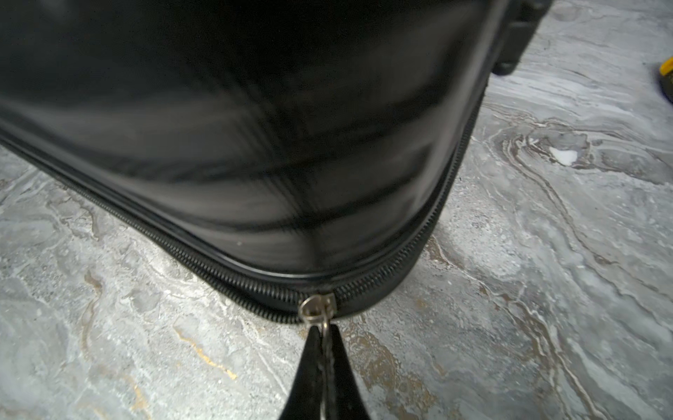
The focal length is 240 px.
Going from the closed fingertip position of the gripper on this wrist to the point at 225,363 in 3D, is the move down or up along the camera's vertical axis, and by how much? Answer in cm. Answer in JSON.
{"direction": "down", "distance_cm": 5.9}

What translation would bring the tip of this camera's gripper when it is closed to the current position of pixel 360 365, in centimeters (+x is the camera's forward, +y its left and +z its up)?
(7.1, -2.1, -5.3)

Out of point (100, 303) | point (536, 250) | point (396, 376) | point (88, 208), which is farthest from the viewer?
point (88, 208)

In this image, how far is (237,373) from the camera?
173 millimetres

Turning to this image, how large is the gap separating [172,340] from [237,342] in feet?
0.179

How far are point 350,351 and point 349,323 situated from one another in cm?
1.7

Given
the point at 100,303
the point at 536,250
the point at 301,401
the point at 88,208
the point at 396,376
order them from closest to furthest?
the point at 301,401
the point at 396,376
the point at 536,250
the point at 100,303
the point at 88,208

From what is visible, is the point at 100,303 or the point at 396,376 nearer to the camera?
the point at 396,376

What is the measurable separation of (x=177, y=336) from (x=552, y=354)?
0.895ft

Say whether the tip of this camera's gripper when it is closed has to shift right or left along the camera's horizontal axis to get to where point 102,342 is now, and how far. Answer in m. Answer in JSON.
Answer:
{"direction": "left", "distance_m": 0.188}

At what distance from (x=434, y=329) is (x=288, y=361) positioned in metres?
0.109

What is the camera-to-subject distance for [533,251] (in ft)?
0.609

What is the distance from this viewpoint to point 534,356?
15.7 cm

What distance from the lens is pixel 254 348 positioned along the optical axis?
0.587 ft

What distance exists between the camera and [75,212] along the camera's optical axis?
259mm

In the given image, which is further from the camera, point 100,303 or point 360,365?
point 100,303

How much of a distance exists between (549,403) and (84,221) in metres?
0.425

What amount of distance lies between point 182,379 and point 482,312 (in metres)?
0.226

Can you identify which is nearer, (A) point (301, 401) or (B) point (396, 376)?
(A) point (301, 401)

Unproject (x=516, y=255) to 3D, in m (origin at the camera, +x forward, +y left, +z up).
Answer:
(0.186, -0.149, -0.036)

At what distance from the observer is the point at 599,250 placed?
0.593 feet

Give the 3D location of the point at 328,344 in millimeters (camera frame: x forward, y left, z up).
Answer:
(82, 0, -44)

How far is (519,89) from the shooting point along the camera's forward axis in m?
0.263

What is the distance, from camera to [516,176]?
0.216m

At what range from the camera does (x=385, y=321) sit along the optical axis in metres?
0.176

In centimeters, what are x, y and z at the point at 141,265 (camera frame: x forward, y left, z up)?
(22.1, 17.6, -5.1)

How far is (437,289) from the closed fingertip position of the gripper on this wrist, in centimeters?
12.0
